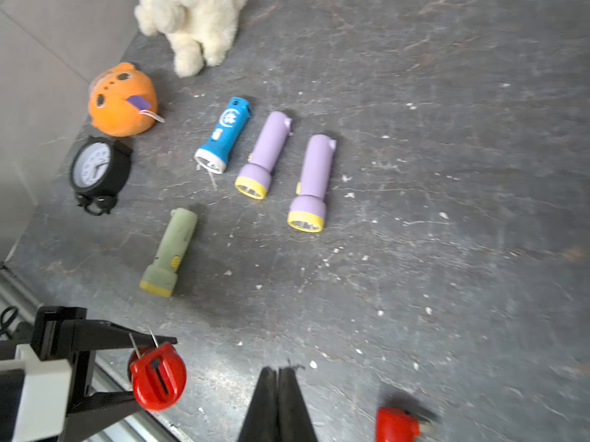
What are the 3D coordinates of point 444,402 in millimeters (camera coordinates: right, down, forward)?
(151, 171, 298)

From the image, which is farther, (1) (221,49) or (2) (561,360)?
(1) (221,49)

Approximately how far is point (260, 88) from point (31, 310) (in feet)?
1.814

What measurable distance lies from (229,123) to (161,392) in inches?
13.79

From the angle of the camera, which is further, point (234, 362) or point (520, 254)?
point (234, 362)

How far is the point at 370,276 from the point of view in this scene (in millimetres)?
349

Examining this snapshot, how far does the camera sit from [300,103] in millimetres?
447

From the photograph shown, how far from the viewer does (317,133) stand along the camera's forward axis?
1.387 ft

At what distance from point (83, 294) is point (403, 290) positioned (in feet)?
1.652

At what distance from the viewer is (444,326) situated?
1.033 feet

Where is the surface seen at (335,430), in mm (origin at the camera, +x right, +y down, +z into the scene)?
(43, 214, 316)

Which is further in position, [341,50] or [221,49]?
[221,49]

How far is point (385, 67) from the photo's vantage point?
1.379 feet

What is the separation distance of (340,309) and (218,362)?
17.3 centimetres

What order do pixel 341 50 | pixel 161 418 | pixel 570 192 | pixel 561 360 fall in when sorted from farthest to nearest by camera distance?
pixel 341 50 → pixel 161 418 → pixel 570 192 → pixel 561 360

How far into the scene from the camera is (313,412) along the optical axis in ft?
1.071

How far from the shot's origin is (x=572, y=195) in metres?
0.315

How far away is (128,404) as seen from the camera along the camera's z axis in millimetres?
215

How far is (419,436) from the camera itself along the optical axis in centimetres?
29.6

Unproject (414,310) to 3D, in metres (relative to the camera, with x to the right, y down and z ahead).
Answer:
(0.133, 0.093, 0.326)

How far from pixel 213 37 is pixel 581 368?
0.630 meters

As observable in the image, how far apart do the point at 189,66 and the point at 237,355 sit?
0.455 m

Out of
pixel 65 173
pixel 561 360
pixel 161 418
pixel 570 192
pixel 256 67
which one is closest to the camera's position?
pixel 561 360
